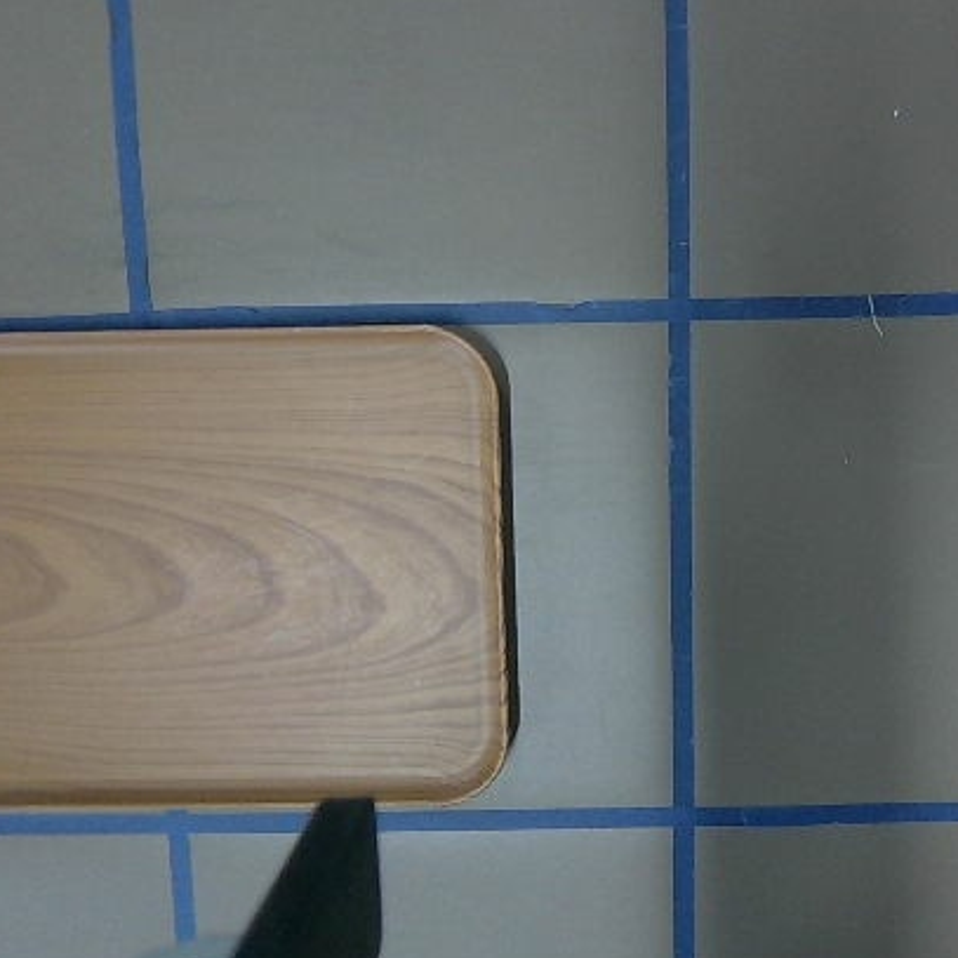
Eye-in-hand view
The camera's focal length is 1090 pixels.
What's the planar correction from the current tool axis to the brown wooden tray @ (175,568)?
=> 22.0 centimeters left / 4.5 centimeters down
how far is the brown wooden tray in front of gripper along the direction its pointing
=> ~34.0 centimeters
